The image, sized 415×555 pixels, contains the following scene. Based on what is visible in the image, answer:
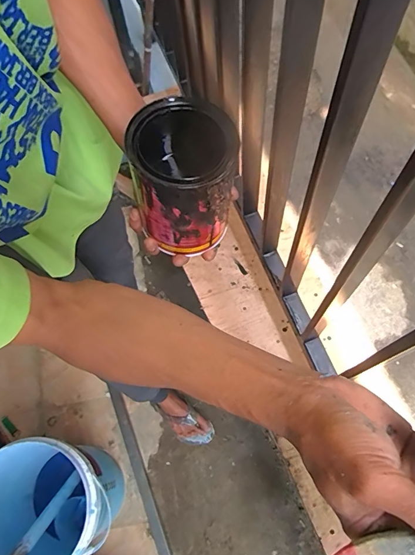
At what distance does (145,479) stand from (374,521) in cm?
107.3

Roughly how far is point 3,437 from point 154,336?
46.32 inches

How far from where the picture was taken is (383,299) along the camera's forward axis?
1.438 m

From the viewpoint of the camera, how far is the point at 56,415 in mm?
1214

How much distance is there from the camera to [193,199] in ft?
1.200

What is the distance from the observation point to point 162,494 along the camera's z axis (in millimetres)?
1079

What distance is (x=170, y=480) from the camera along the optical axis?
1.102m

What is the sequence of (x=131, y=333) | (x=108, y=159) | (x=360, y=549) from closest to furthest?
(x=360, y=549) → (x=131, y=333) → (x=108, y=159)

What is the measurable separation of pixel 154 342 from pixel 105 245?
73.6 centimetres

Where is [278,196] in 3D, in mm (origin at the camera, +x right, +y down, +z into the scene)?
(108, -117, 594)

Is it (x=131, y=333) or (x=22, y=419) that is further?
(x=22, y=419)

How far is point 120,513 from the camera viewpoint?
1.039 meters

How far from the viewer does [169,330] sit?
0.309 meters

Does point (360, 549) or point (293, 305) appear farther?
point (293, 305)

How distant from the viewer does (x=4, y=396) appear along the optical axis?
126.4cm

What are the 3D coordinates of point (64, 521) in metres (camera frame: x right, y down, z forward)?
(-0.382, 0.650, 0.915)

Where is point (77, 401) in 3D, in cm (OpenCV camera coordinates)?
(-44.9, 43.3, 124.1)

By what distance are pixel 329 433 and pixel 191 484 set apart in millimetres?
1076

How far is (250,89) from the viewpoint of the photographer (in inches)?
21.72

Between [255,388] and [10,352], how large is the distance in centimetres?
132.1

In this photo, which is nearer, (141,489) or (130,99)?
(130,99)

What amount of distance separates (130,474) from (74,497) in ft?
0.618

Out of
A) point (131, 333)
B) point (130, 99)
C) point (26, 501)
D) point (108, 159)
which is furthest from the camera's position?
point (26, 501)
